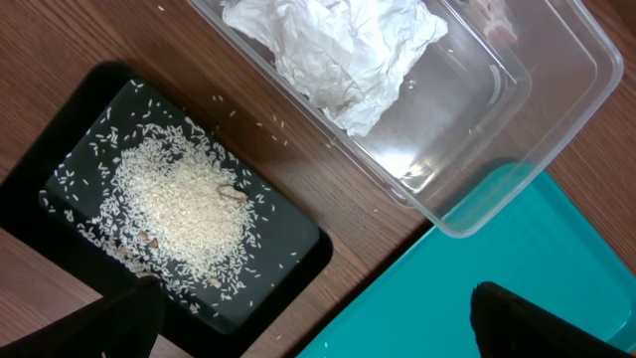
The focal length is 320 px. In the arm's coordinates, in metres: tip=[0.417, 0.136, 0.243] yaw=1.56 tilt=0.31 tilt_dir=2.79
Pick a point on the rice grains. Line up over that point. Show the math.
Rice grains: pixel (179, 208)
Spot straight below the gripper: (293, 172)
Offset right in the image ≈ -0.118 m
Offset up in the image ≈ -0.036 m
Image right, in the arm's axes = (cos(yaw), sin(yaw)) = (cos(1.56), sin(1.56)) = (0.011, 1.000)
Image up, in the arm's axes = (-sin(yaw), cos(yaw)) = (-1.000, 0.011)
Move = offset right * image right + offset up * image up = -0.118 * (0.011, 1.000) + (-0.036) * (-1.000, 0.011) = (0.035, -0.118) m
Target = tip + move = (0.417, 0.136) + (0.035, -0.118) = (0.452, 0.018) m
Length of the move = sqrt(0.035^2 + (-0.118)^2) = 0.123 m
Lined up already (within 0.02 m)? 0.123 >= 0.02, so no
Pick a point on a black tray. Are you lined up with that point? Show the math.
Black tray: pixel (288, 234)
Spot straight below the gripper: (293, 172)
Offset right in the image ≈ -0.005 m
Offset up in the image ≈ -0.066 m
Image right, in the arm's axes = (cos(yaw), sin(yaw)) = (cos(1.56), sin(1.56)) = (0.011, 1.000)
Image up, in the arm's axes = (-sin(yaw), cos(yaw)) = (-1.000, 0.011)
Move = offset right * image right + offset up * image up = -0.005 * (0.011, 1.000) + (-0.066) * (-1.000, 0.011) = (0.066, -0.006) m
Target = tip + move = (0.417, 0.136) + (0.066, -0.006) = (0.483, 0.130) m
Length of the move = sqrt(0.066^2 + (-0.006)^2) = 0.066 m
Lined up (within 0.02 m)? 0.066 >= 0.02, so no
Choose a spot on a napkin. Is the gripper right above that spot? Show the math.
Napkin: pixel (338, 55)
Spot straight below the gripper: (293, 172)
Offset right in the image ≈ 0.038 m
Offset up in the image ≈ 0.110 m
Image right, in the arm's axes = (cos(yaw), sin(yaw)) = (cos(1.56), sin(1.56)) = (0.011, 1.000)
Image up, in the arm's axes = (-sin(yaw), cos(yaw)) = (-1.000, 0.011)
Move = offset right * image right + offset up * image up = 0.038 * (0.011, 1.000) + 0.110 * (-1.000, 0.011) = (-0.110, 0.039) m
Target = tip + move = (0.417, 0.136) + (-0.110, 0.039) = (0.307, 0.175) m
Length of the move = sqrt((-0.110)^2 + 0.039^2) = 0.117 m
Lined up (within 0.02 m)? 0.117 >= 0.02, so no
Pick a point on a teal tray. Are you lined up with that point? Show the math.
Teal tray: pixel (497, 239)
Spot straight below the gripper: (293, 172)
Offset right in the image ≈ 0.233 m
Offset up in the image ≈ -0.076 m
Image right, in the arm's axes = (cos(yaw), sin(yaw)) = (cos(1.56), sin(1.56)) = (0.011, 1.000)
Image up, in the arm's axes = (-sin(yaw), cos(yaw)) = (-1.000, 0.011)
Move = offset right * image right + offset up * image up = 0.233 * (0.011, 1.000) + (-0.076) * (-1.000, 0.011) = (0.079, 0.232) m
Target = tip + move = (0.417, 0.136) + (0.079, 0.232) = (0.496, 0.368) m
Length of the move = sqrt(0.079^2 + 0.232^2) = 0.245 m
Lined up (within 0.02 m)? 0.245 >= 0.02, so no
